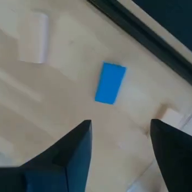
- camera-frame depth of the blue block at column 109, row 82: 26.4 cm
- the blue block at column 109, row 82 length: 6.3 cm
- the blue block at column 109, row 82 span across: 3.2 cm
